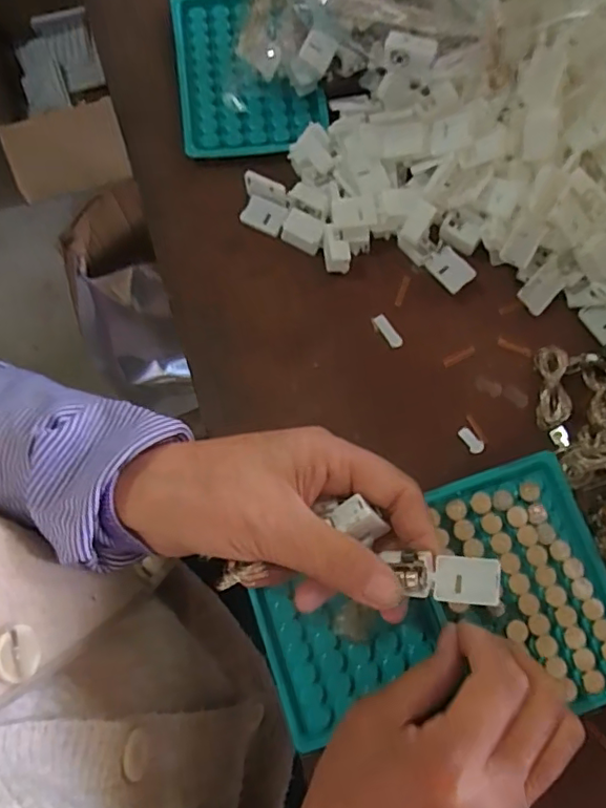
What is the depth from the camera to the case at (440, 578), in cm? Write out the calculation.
Edges: (379, 558), (502, 571)
True span across the view ≈ 5.3 cm
Span in the image = √((502 - 379)² + (571 - 558)²) = 124 px
Focal length ≈ 590 px
Distance from the camera = focal length · true span / span in the image = 590 · 5.3 / 124 = 25.2 cm
